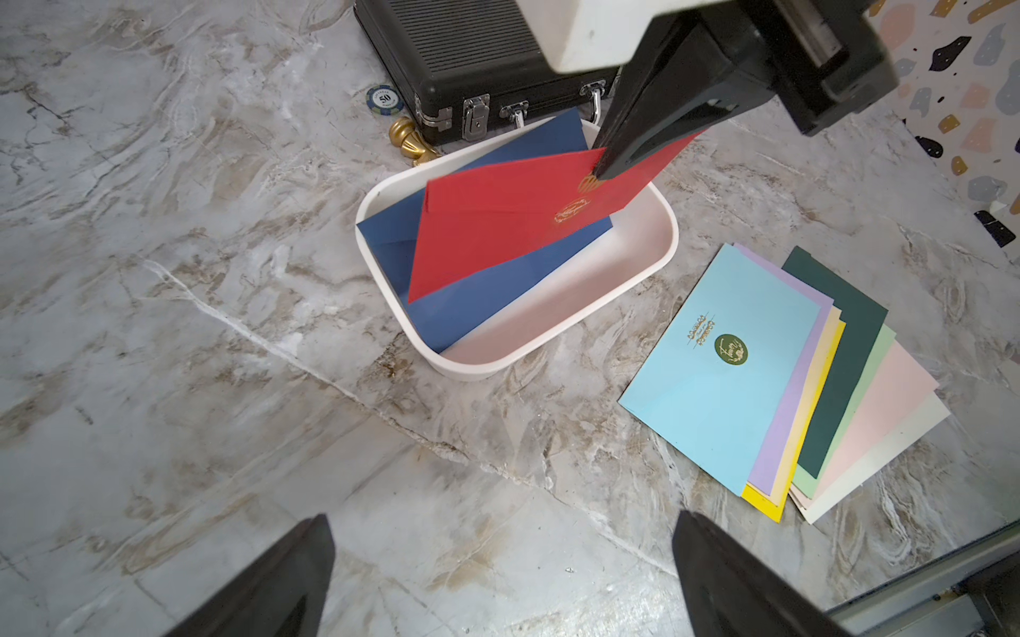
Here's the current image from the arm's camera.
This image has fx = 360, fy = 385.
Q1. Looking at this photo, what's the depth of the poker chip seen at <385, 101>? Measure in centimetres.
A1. The camera is 37.3 cm from the poker chip seen at <385, 101>.

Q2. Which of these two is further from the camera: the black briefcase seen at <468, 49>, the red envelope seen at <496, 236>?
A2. The black briefcase, it's more distant.

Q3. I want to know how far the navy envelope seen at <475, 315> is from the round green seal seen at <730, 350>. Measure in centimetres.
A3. Just about 24.6 cm.

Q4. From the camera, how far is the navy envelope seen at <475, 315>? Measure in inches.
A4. Estimated at 11.8 in.

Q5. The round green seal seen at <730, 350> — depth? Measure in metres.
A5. It's roughly 0.341 m from the lens.

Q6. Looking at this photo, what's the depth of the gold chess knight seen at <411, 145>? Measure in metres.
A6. Depth: 0.341 m.

